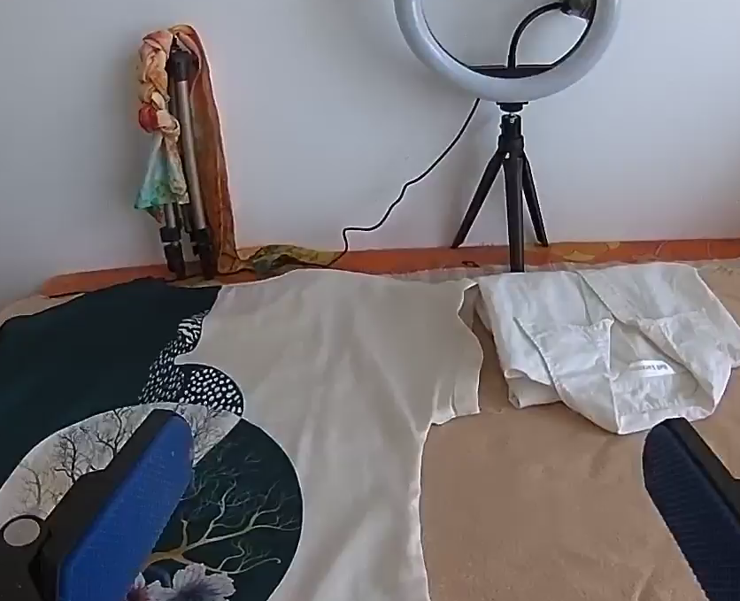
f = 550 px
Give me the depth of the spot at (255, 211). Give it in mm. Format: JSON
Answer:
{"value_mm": 731}
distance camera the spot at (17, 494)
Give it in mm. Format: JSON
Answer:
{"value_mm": 387}
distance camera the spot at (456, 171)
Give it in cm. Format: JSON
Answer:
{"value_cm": 69.3}
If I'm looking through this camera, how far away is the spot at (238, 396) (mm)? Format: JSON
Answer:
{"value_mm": 493}
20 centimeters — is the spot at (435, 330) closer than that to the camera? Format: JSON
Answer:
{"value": false}
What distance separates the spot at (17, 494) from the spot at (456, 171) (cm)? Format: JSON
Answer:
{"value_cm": 62.4}
